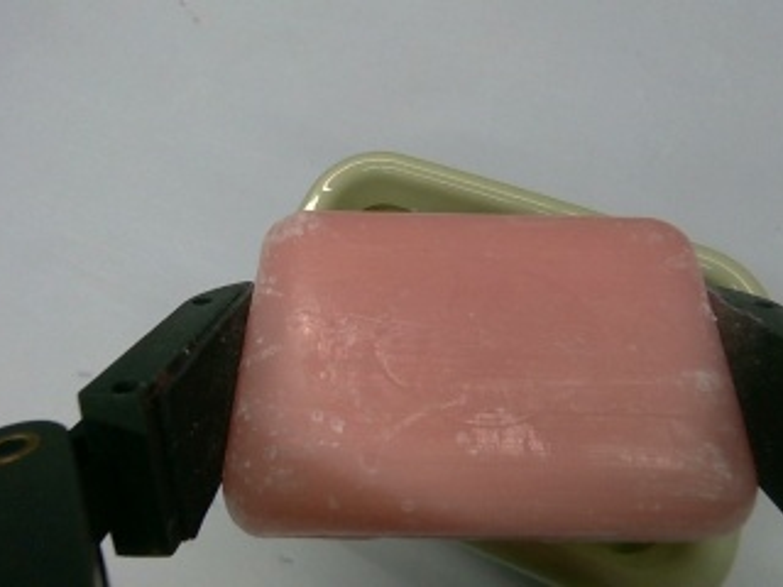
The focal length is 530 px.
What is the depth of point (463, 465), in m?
0.07
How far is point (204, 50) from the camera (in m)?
0.22
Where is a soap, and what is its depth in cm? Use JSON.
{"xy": [485, 397], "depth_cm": 7.4}
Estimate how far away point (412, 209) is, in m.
0.15
